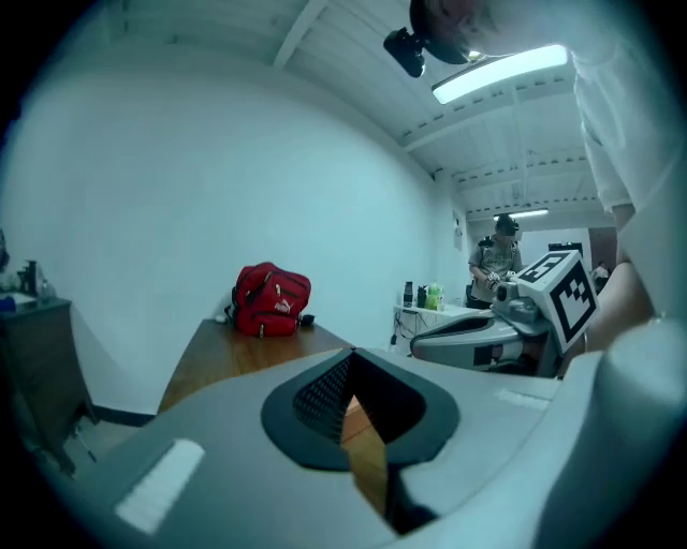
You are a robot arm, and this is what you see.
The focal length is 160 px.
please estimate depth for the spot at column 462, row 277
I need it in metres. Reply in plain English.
The spot at column 462, row 277 appears at a camera distance of 2.4 metres.
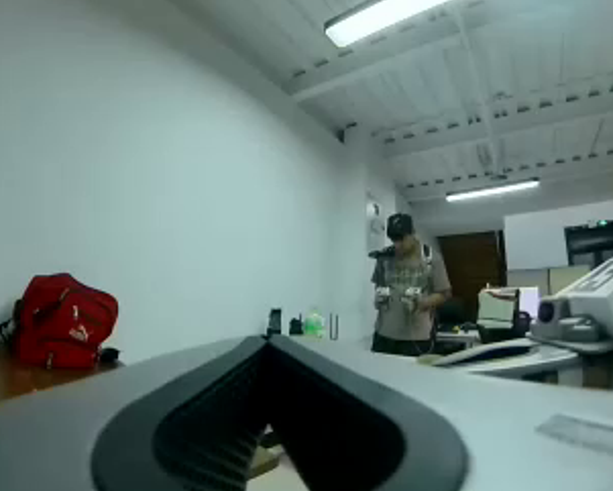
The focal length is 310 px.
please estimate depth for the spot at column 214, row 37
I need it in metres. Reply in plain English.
The spot at column 214, row 37 appears at a camera distance of 1.7 metres.
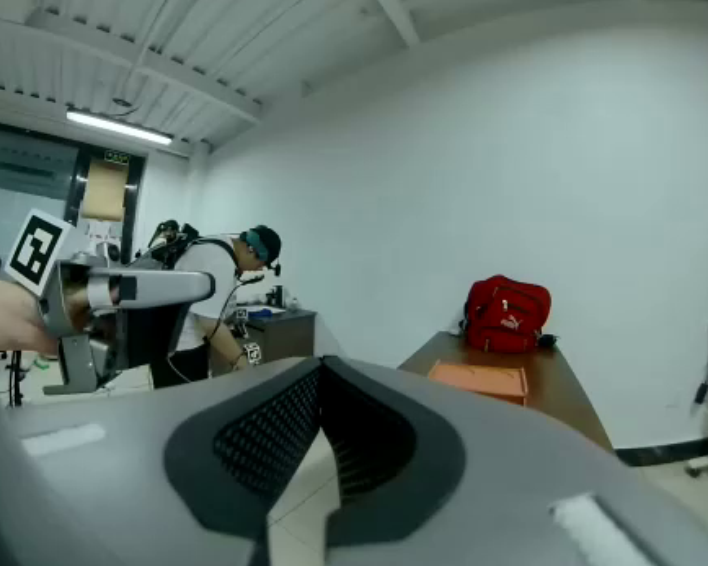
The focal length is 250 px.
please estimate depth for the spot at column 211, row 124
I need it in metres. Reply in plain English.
The spot at column 211, row 124 appears at a camera distance of 2.3 metres.
